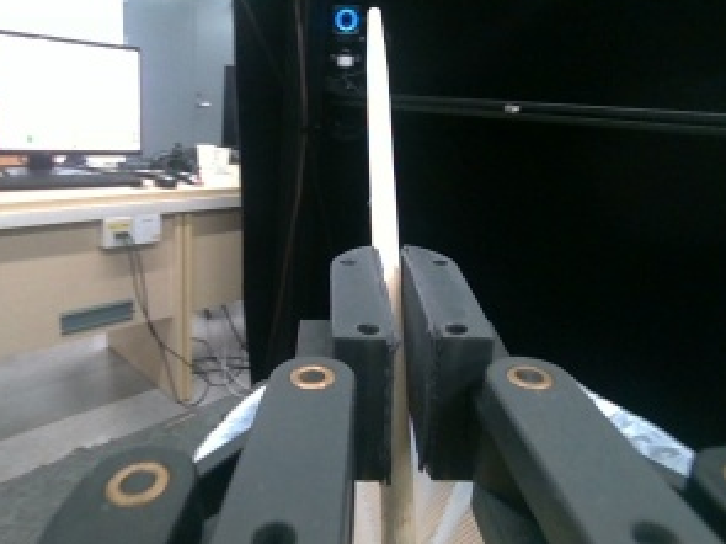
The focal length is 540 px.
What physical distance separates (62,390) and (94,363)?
207 millimetres

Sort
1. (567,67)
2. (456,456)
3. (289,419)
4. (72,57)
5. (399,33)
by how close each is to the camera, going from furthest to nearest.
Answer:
1. (72,57)
2. (399,33)
3. (567,67)
4. (456,456)
5. (289,419)

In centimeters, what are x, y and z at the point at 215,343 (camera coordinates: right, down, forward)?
(-62.1, 29.9, 221.6)

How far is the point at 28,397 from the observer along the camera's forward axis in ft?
5.693

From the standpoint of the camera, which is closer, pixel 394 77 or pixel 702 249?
pixel 702 249

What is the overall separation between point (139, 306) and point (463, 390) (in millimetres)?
1679

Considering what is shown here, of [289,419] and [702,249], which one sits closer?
[289,419]

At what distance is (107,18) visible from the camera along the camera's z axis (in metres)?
4.120

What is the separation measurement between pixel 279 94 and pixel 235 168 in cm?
69.4

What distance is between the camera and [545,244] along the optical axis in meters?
1.208

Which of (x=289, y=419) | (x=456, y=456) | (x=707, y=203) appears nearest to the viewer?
(x=289, y=419)

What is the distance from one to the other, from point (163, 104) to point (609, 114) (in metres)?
4.433

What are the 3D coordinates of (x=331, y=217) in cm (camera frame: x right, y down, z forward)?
(-9.9, -16.4, 161.5)

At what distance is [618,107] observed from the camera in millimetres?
1051

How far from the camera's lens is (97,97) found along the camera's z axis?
5.544ft

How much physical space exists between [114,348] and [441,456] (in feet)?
7.482

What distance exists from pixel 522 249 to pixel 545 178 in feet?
0.555

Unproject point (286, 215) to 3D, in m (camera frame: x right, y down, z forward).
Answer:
(-0.221, -0.163, 1.529)

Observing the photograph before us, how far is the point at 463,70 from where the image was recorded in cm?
127.2

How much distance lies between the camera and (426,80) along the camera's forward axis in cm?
135.0

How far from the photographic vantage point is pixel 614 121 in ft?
3.464

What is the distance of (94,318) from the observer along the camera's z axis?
1.512 metres

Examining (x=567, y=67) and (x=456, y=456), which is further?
(x=567, y=67)
